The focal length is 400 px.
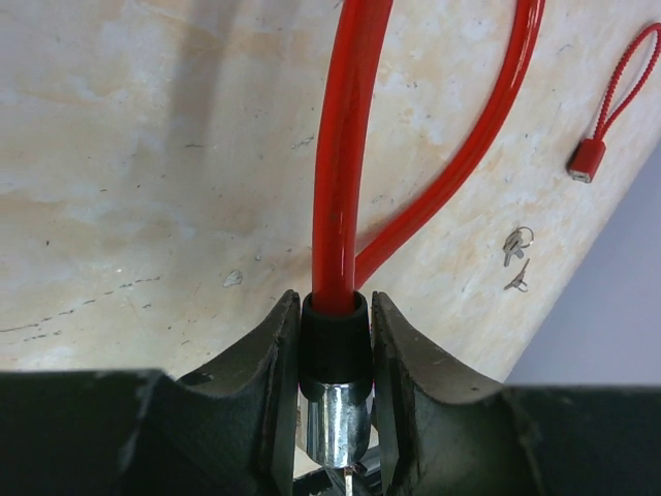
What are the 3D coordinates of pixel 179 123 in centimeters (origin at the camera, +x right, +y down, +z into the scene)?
(-5.0, -4.0, 12.8)

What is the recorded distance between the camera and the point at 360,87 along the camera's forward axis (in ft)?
0.34

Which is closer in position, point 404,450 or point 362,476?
point 404,450

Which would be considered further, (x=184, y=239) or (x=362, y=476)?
(x=362, y=476)

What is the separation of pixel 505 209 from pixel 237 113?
0.25 metres

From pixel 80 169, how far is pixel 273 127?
66 millimetres

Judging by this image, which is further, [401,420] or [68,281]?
[68,281]

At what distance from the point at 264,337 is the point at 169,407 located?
0.06 m

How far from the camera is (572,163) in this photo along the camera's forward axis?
14.20 inches

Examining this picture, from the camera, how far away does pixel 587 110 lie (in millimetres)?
339

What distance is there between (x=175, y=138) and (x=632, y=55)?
39.6 centimetres

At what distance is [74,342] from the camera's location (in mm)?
140

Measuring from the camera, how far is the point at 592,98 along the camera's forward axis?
1.098ft

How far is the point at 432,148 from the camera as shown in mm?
222

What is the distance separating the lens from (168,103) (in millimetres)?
123

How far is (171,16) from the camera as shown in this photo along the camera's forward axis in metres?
0.11

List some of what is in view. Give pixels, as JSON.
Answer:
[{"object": "red cable lock", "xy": [336, 207]}]

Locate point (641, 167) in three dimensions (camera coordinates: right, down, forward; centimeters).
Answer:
(45.4, -12.0, 59.2)
